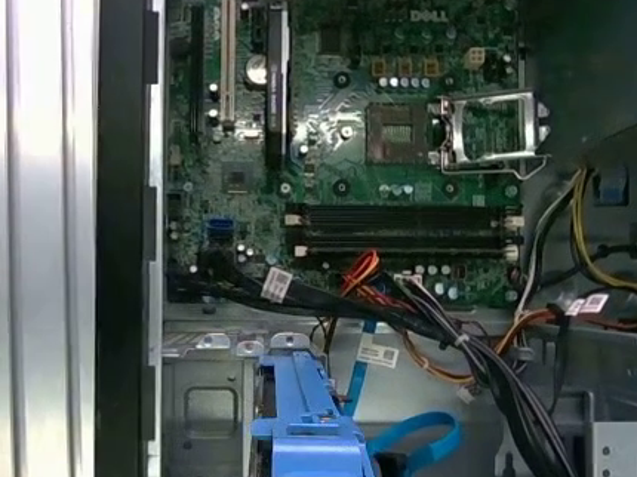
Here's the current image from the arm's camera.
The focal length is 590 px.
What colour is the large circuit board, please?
The large circuit board is green.

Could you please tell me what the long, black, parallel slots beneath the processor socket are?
Memory (RAM) slots

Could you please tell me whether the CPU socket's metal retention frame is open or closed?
Open

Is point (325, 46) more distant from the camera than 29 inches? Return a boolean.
False

